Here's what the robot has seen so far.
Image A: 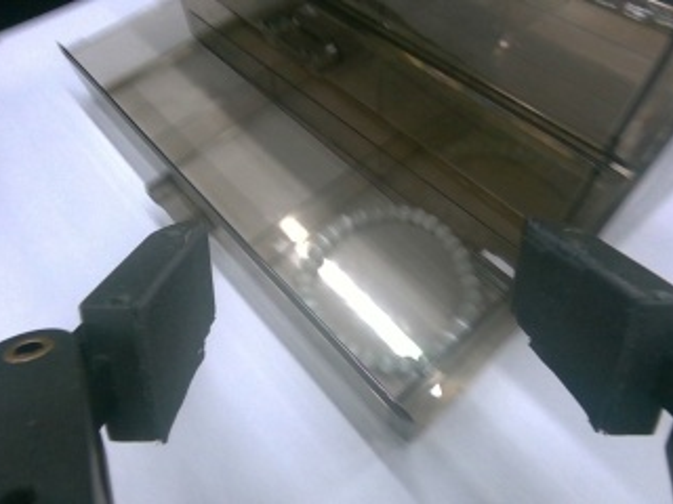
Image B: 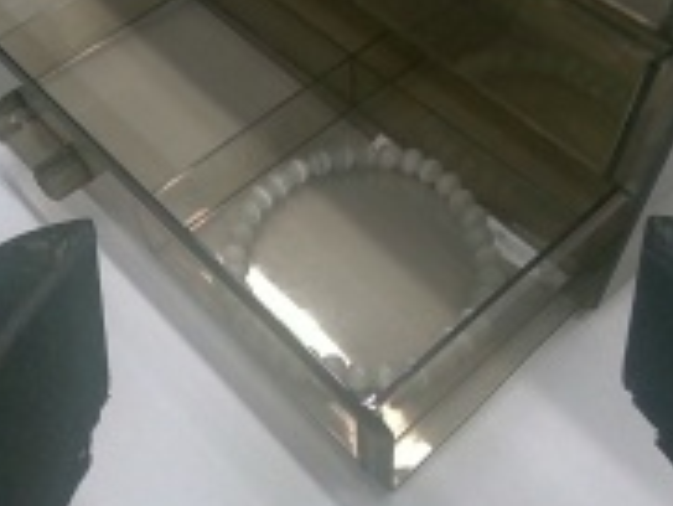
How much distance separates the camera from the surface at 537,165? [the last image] roughly 0.189 m
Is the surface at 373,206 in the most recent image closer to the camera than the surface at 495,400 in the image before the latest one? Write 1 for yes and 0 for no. 0
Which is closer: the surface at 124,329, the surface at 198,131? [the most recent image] the surface at 124,329
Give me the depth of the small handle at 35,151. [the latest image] roughly 0.191 m
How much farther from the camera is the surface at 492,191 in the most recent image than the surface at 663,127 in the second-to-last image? 0.106 m
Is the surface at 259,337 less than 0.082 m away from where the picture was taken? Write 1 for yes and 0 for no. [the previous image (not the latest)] 0
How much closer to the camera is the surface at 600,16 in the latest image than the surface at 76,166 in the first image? 0.077 m
